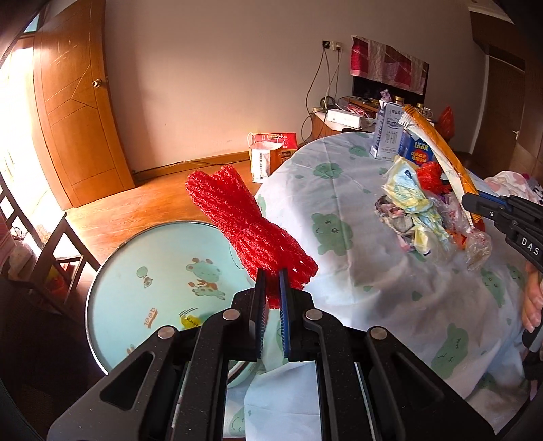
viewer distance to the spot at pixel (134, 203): 52.7 inches
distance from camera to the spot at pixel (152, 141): 55.7 inches
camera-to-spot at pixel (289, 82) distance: 54.2 inches
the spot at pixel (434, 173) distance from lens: 9.4 inches
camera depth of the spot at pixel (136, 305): 10.0 inches
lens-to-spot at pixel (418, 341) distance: 4.9 inches
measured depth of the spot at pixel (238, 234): 5.3 inches
